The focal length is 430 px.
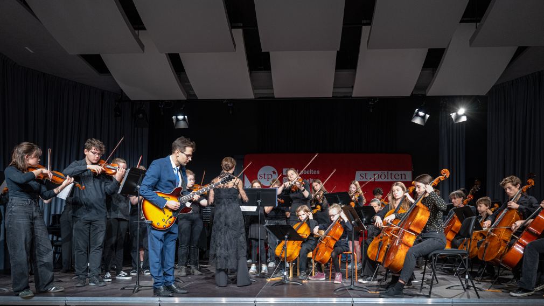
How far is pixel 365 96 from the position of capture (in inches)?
342

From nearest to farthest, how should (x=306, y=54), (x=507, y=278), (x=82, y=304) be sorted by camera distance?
(x=82, y=304) → (x=507, y=278) → (x=306, y=54)

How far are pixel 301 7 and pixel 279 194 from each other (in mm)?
2859

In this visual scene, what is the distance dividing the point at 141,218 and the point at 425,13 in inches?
201

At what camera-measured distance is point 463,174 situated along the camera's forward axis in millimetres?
10141

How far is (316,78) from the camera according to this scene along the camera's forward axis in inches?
323

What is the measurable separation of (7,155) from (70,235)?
1735mm

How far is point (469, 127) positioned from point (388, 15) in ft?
18.0

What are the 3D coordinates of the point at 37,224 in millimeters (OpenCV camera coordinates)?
(-2596, 798, 4820)

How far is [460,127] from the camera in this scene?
33.7ft

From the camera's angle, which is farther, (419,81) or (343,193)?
(419,81)

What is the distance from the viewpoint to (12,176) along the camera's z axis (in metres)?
4.59

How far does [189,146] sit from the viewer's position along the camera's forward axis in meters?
4.82

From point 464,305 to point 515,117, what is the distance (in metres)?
5.38

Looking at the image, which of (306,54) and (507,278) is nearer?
(507,278)

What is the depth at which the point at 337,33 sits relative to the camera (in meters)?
6.65

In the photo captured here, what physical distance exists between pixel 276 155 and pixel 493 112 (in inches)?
190

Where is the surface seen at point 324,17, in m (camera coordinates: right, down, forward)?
(0.77, -1.99, 6.37)

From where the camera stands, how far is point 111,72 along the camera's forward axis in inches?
314

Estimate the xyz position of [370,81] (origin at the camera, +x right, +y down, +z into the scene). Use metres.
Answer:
(1.87, -1.36, 8.20)

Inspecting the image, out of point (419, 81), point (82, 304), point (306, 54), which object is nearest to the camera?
point (82, 304)

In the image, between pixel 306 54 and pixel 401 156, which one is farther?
pixel 401 156

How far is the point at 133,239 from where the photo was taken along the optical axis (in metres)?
6.81
